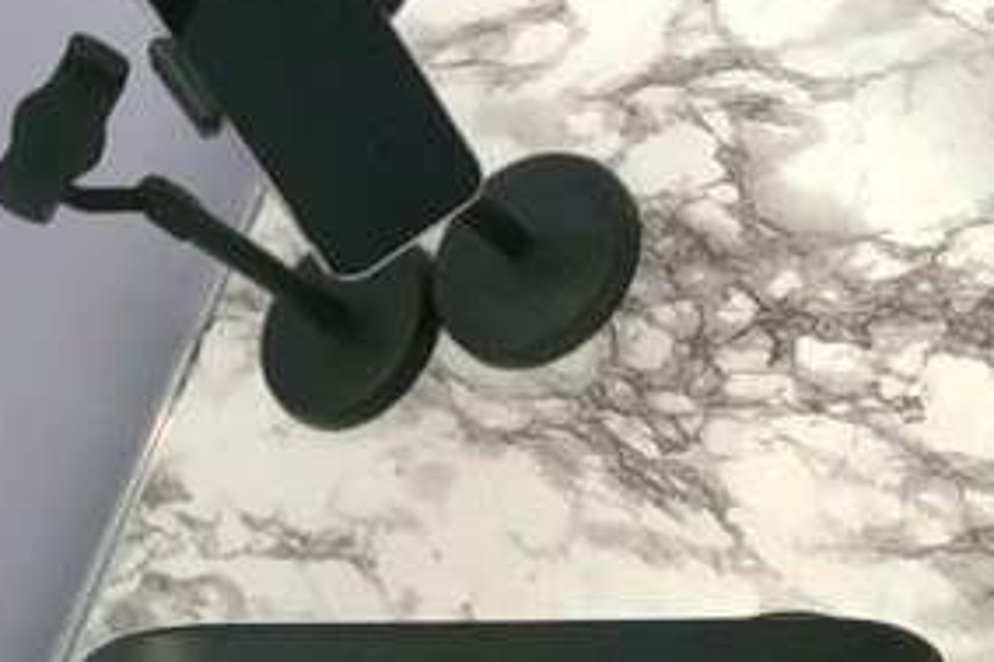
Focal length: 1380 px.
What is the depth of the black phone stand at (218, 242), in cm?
65.7
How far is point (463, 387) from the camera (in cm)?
68.4
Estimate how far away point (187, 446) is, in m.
0.774
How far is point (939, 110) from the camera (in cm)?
59.7
